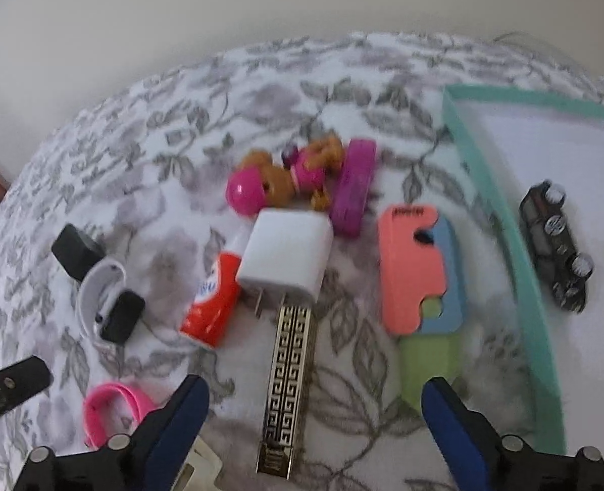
**Give the range difference of pixel (488, 254) relative to pixel (541, 395). Use a full sentence.**
The difference in camera distance, pixel (488, 254) minus pixel (541, 395), is 0.056 m.

**Give the range difference of pixel (143, 133) relative to the white charger block @ (287, 255). Use a full sentence.**
The difference in camera distance, pixel (143, 133) minus the white charger block @ (287, 255), is 0.178 m.

**Give the range difference of pixel (106, 188) relative to the black toy car @ (554, 245). Use a full sentence.**
The difference in camera distance, pixel (106, 188) minus the black toy car @ (554, 245), is 0.172 m.

**Relative to the camera, is pixel (266, 377) farther off than pixel (207, 77)?**
No.

**What distance is pixel (437, 293) from the camera at? Tell me briefly.**
The depth at pixel (437, 293) is 0.131 m.

